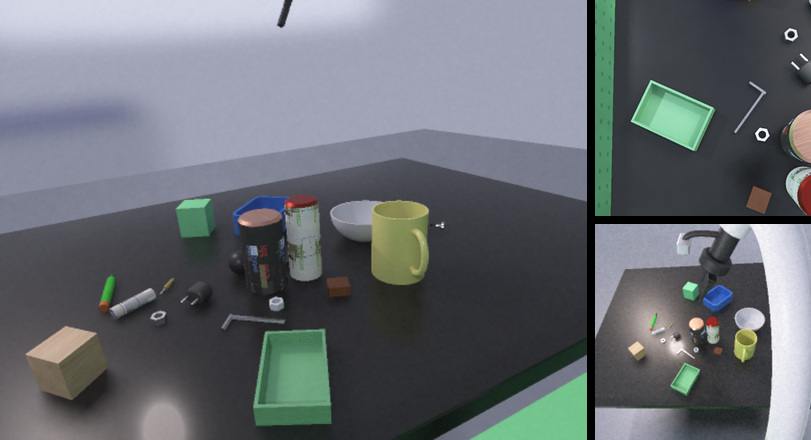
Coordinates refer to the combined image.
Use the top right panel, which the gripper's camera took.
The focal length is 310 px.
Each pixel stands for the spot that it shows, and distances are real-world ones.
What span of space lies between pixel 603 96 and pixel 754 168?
1.743 ft

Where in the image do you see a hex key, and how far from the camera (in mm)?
[752,107], 494 mm

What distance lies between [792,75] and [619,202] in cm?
34.5

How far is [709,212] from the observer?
49.0 centimetres

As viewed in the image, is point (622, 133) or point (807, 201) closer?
point (807, 201)

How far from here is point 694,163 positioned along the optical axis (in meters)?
0.503

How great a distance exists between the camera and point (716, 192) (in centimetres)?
49.2

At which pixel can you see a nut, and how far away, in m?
[766, 134], 0.481 m

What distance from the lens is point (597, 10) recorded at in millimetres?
854

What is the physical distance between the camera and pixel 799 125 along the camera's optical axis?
36.7 centimetres

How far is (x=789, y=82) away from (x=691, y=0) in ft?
0.715

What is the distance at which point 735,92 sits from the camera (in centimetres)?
50.8

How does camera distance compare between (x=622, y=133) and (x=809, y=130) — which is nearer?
(x=809, y=130)

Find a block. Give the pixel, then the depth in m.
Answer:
(759, 199), 0.466 m

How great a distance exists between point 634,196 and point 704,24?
0.306 metres

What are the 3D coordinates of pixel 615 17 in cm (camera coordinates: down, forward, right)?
(-15.7, 55.9, -15.1)

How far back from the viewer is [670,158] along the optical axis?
51.0cm

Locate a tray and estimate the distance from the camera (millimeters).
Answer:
(673, 115), 516 millimeters

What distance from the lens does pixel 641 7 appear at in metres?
0.554

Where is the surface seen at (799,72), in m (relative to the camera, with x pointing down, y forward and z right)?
(-0.055, 0.476, 0.151)
